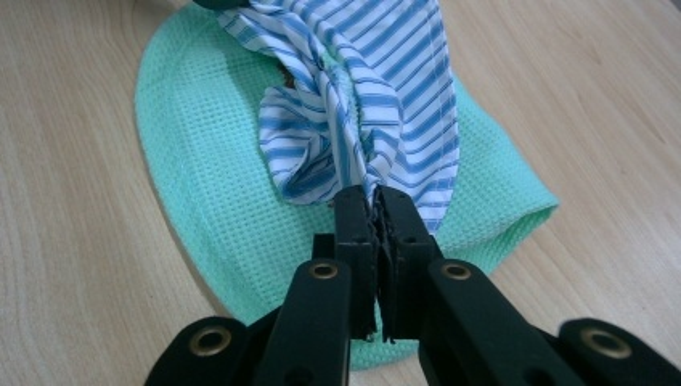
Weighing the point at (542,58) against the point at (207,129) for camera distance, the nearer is the point at (207,129).
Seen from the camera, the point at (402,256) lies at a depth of 3 in.
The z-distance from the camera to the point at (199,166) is 5 in.
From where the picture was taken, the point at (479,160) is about 6 in away.
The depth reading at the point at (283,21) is 5 in.
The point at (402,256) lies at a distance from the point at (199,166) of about 4 in.
